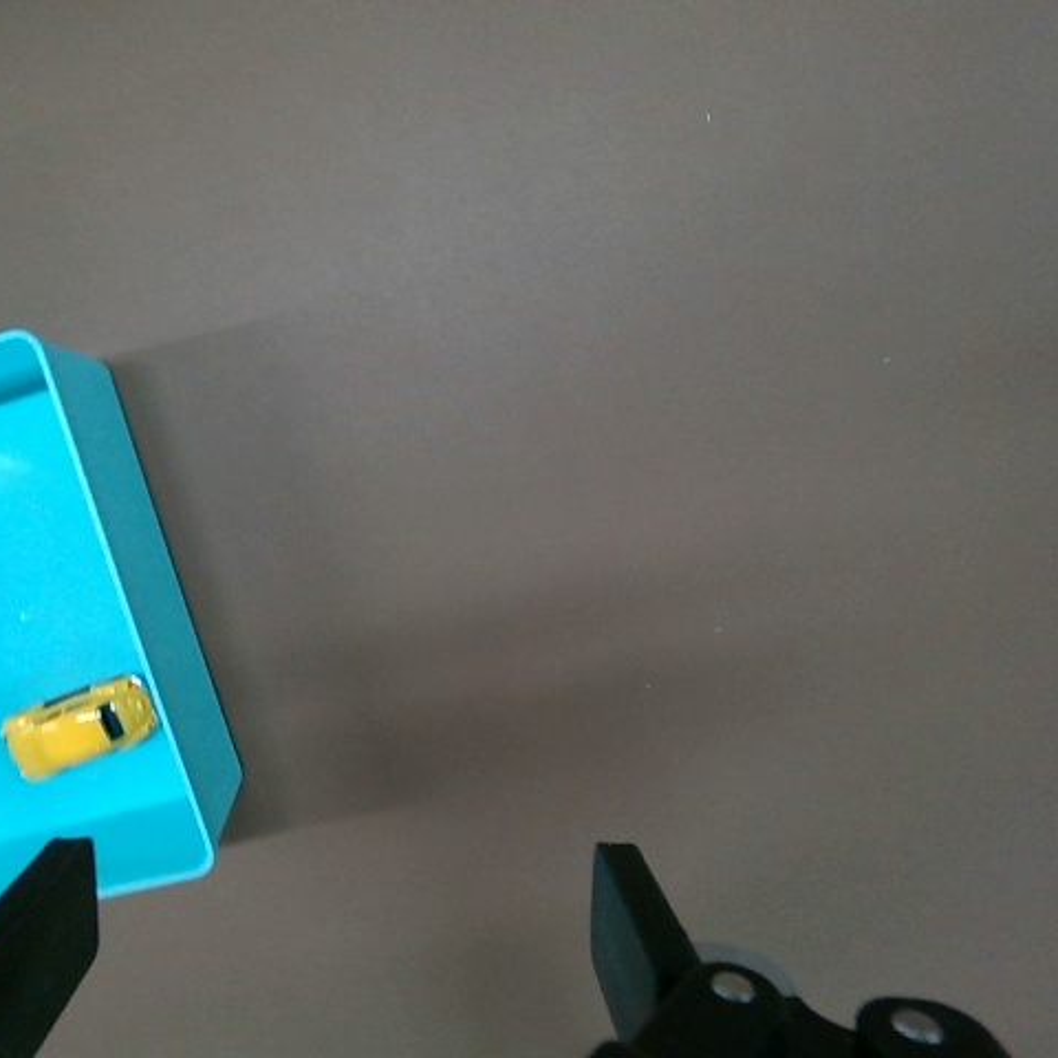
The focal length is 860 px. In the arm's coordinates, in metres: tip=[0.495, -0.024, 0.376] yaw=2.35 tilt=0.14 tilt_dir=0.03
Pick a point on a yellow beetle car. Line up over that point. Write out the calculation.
Yellow beetle car: at (95, 721)
Spot straight below the gripper: (444, 523)
Gap right in the image: about -0.220 m
Gap up in the image: about -0.122 m
Image right, in the arm's axes = (cos(yaw), sin(yaw)) = (cos(2.35), sin(2.35)) = (-0.703, 0.711)
Image up, in the arm's axes = (-sin(yaw), cos(yaw)) = (-0.711, -0.703)
Move = gap right * image right + gap up * image up = -0.220 * (-0.703, 0.711) + (-0.122) * (-0.711, -0.703) = (0.241, -0.071) m
New position = tip + move = (0.495, -0.024) + (0.241, -0.071) = (0.736, -0.095) m
Length of the move = sqrt(0.241^2 + (-0.071)^2) = 0.251 m
Already lined up (within 0.02 m)? 0.251 >= 0.02, so no
